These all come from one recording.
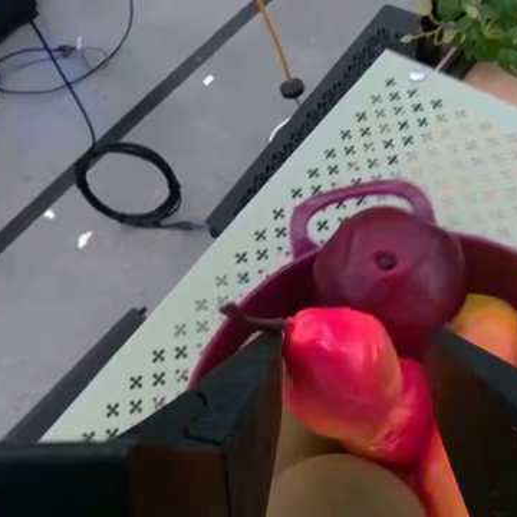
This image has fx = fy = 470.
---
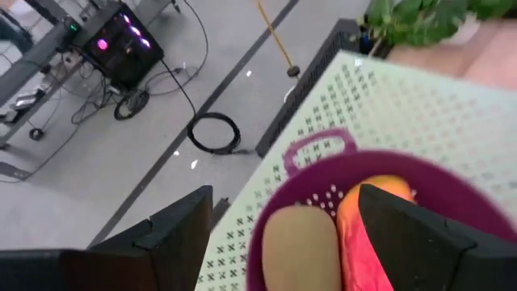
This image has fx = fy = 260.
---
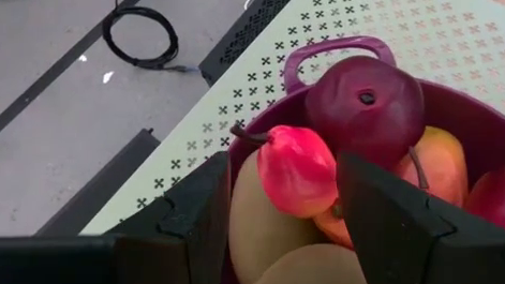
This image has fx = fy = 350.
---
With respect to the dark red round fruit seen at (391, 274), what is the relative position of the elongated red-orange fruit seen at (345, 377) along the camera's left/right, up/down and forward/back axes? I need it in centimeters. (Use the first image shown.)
left 1.3, then down 2.2, then back 1.9
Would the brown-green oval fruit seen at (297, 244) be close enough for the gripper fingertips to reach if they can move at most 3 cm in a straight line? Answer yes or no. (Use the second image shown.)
no
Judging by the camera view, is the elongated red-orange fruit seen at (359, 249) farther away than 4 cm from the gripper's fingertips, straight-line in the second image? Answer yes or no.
yes
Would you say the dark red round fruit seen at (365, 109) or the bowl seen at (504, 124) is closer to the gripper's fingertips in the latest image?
dark red round fruit
